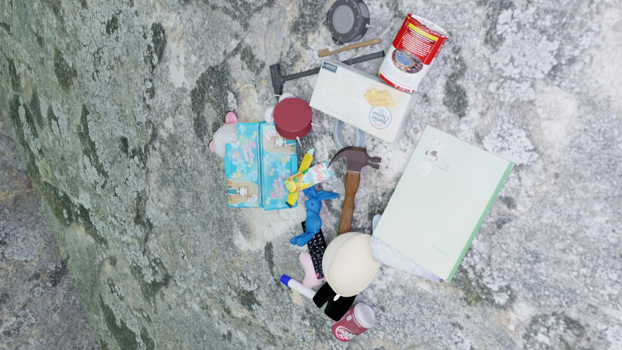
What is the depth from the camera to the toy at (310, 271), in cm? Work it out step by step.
Edges: (300, 252), (320, 285)
Physical size parallel to the image plane ~ 9.8 cm
Size in pixels = sqrt((320 - 300)**2 + (285 - 252)**2) = 39 px
Focal length ~ 450 px
Depth = focal length * physical size / size in pixels = 450 * 9.8 / 39 = 113.1 cm
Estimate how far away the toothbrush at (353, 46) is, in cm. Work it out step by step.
Edges: (317, 54), (380, 39)
Physical size parallel to the image plane ~ 14.0 cm
Size in pixels = sqrt((380 - 317)**2 + (54 - 39)**2) = 65 px
Depth = focal length * physical size / size in pixels = 450 * 14.0 / 65 = 96.9 cm
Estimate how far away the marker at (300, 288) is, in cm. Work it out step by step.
Edges: (280, 277), (314, 295)
Physical size parallel to the image plane ~ 10.5 cm
Size in pixels = sqrt((314 - 280)**2 + (295 - 277)**2) = 38 px
Depth = focal length * physical size / size in pixels = 450 * 10.5 / 38 = 124.3 cm
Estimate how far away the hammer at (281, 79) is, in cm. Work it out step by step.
Edges: (274, 91), (384, 50)
Physical size parallel to the image plane ~ 26.9 cm
Size in pixels = sqrt((384 - 274)**2 + (91 - 50)**2) = 117 px
Depth = focal length * physical size / size in pixels = 450 * 26.9 / 117 = 103.5 cm
